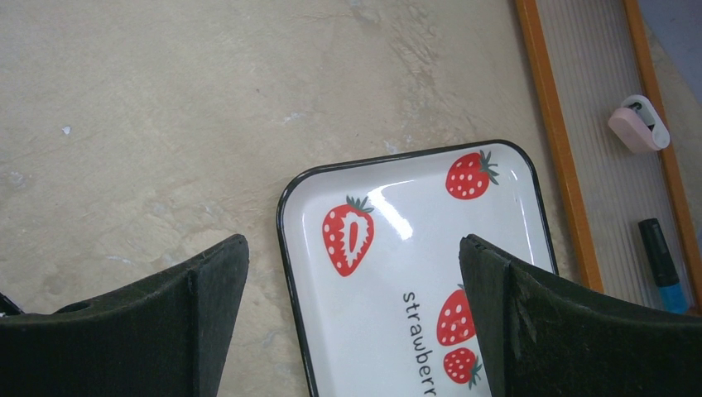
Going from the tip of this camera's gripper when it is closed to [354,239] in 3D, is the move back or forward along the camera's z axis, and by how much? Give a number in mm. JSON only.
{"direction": "forward", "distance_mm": 160}

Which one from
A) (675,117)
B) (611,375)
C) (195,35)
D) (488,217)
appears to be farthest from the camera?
(675,117)

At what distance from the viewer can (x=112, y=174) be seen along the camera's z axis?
260 mm

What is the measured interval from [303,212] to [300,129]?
7.2cm

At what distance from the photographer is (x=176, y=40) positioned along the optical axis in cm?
28.3

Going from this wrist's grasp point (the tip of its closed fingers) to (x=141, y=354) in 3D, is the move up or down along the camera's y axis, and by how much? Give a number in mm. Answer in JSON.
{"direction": "down", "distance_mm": 17}

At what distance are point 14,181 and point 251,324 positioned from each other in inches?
7.45

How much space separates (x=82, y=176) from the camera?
253 millimetres

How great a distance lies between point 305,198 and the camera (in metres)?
0.296

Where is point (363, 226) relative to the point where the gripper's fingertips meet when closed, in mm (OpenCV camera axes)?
(6, 4, 164)

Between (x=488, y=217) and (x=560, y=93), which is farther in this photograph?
(x=560, y=93)

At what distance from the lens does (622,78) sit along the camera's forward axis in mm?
435

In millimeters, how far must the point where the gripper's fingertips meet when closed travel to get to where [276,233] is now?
157

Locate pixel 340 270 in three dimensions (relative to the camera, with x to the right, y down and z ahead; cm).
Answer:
(-1.4, 5.6, 30.3)

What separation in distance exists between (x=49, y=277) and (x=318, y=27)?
0.284m

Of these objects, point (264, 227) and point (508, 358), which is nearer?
point (508, 358)

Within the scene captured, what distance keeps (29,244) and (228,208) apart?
0.424 feet

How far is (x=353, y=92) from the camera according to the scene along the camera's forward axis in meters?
0.328

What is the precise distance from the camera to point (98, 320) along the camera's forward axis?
0.064 meters

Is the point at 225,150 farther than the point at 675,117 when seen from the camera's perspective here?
No

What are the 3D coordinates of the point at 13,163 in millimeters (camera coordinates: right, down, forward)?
(-234, -28, 242)

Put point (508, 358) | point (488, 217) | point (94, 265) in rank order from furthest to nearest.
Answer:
1. point (488, 217)
2. point (94, 265)
3. point (508, 358)

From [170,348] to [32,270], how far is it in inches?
9.07

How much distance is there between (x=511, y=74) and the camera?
1.277ft

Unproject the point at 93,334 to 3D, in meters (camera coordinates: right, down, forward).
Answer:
(-0.046, 0.023, 0.062)

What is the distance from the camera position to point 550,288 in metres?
0.088

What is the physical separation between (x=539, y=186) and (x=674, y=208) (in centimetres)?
21.2
